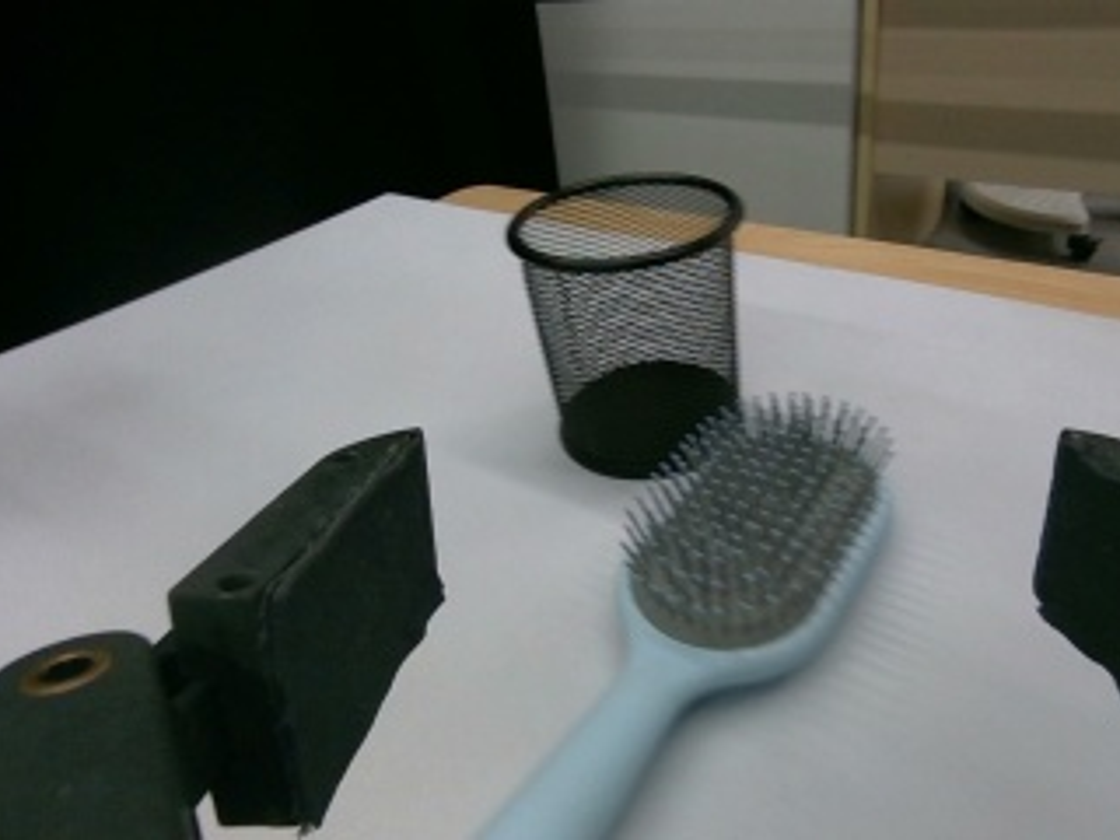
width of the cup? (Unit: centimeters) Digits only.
7.6

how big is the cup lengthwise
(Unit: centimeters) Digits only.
12.6

